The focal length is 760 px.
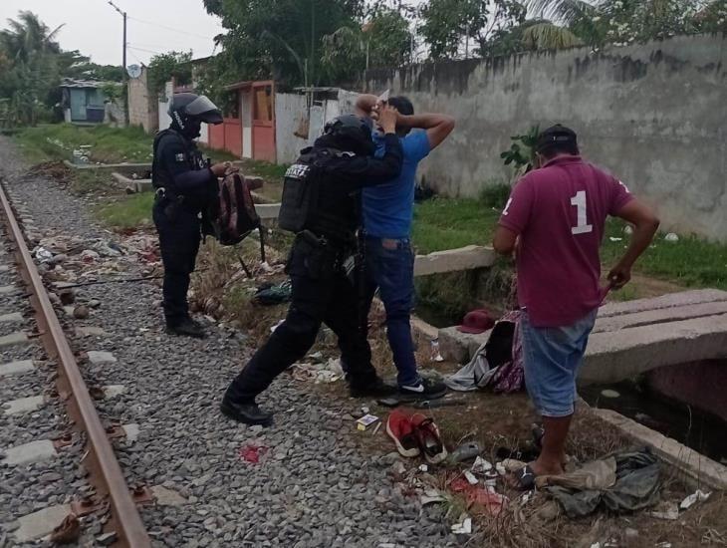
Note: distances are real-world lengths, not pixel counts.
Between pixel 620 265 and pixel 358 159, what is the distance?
1.42 meters

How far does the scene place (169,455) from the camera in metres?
3.97

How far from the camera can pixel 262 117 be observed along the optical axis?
67.4 feet

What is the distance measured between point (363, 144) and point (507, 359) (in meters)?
1.69

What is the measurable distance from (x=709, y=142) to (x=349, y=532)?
23.4 feet

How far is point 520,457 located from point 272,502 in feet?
4.52

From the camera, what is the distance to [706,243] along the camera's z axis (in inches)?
340

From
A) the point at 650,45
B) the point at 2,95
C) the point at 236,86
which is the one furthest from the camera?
the point at 2,95

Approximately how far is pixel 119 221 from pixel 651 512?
9615 millimetres

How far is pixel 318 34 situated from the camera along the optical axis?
18562 mm

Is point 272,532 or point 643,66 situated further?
point 643,66

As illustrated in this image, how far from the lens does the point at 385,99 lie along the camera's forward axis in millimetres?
4145

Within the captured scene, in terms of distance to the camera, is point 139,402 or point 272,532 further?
point 139,402

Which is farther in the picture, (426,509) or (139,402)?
(139,402)

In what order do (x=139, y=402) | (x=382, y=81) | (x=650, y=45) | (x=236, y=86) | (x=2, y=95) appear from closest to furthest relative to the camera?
1. (x=139, y=402)
2. (x=650, y=45)
3. (x=382, y=81)
4. (x=236, y=86)
5. (x=2, y=95)

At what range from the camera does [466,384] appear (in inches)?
190

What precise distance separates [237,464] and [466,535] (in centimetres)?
125

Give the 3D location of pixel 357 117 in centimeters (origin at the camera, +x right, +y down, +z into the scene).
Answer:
(-4, -87, 419)

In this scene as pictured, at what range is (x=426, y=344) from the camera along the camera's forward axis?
591 cm

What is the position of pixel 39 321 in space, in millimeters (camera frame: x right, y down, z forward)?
(-2703, 394, 6328)

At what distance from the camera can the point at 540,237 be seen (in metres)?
3.36

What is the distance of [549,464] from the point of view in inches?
145

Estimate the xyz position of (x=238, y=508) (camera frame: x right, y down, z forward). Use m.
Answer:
(-0.57, 1.07, 3.46)
